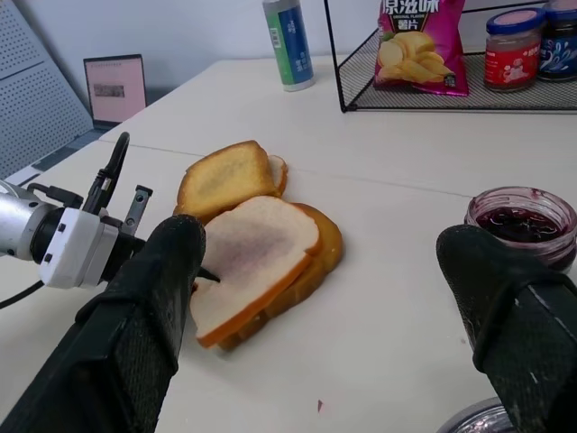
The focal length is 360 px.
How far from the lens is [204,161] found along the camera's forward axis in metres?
0.436

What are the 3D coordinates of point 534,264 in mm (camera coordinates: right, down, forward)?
(50, 9, 70)

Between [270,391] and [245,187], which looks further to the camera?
[245,187]

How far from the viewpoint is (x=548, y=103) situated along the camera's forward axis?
401mm

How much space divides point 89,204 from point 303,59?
45.5 centimetres

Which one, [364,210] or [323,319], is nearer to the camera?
[323,319]

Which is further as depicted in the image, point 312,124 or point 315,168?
point 312,124

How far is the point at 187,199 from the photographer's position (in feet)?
1.261

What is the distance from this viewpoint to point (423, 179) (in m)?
0.359

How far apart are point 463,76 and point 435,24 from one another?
3.13 inches

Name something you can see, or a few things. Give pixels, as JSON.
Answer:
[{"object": "open glass jar", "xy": [526, 217]}]

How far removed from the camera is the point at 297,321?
269 mm

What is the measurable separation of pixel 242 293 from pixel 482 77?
444mm

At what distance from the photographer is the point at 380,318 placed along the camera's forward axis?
0.254 metres

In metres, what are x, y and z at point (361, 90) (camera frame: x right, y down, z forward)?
(0.120, -0.197, 0.549)

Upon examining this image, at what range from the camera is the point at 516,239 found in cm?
19.6

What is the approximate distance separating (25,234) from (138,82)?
2.821ft

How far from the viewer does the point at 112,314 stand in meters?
0.062
